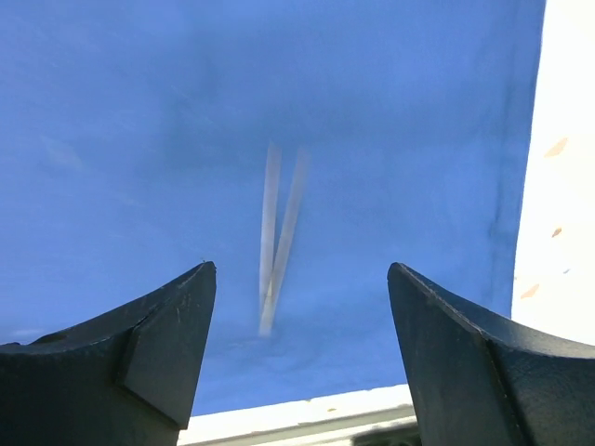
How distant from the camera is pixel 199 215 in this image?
243 millimetres

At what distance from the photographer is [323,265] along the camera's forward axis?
26.9 cm

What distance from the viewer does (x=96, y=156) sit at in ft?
0.718

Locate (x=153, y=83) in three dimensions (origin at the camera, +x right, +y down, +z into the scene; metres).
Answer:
(-0.085, -0.082, 0.205)

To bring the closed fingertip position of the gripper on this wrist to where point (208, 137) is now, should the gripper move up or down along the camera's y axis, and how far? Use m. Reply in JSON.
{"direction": "up", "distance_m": 0.073}

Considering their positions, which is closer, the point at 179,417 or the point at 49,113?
the point at 179,417

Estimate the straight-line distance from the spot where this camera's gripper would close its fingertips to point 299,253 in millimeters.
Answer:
115

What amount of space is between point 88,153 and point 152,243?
0.069 metres

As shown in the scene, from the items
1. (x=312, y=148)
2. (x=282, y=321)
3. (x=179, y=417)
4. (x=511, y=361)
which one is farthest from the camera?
(x=282, y=321)

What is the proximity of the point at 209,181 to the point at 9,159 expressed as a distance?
4.59 inches

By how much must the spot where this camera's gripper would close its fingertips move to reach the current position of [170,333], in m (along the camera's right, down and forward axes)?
(-0.035, 0.011, -0.049)

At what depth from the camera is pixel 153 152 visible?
0.222 metres

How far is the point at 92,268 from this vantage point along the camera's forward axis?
0.840ft

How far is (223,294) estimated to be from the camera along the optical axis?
10.83 inches

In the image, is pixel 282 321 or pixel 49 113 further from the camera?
pixel 282 321

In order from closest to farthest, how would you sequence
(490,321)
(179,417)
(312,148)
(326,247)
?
(490,321), (179,417), (312,148), (326,247)

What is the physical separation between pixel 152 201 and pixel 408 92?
17.4 centimetres

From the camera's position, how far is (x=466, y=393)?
0.261ft

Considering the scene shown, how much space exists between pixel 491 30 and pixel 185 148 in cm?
19.1

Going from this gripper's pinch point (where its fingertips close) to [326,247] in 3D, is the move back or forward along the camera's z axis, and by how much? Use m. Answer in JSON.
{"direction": "forward", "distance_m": 0.113}

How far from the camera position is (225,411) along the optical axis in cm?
33.6

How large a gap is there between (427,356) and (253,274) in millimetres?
180

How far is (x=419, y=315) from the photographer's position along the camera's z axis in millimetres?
110

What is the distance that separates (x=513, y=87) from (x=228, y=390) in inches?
12.59

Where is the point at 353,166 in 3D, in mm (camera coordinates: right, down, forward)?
(32, -40, 237)

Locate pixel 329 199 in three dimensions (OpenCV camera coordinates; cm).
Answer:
(1.6, -2.0, 24.6)

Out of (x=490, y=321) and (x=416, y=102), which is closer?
(x=490, y=321)
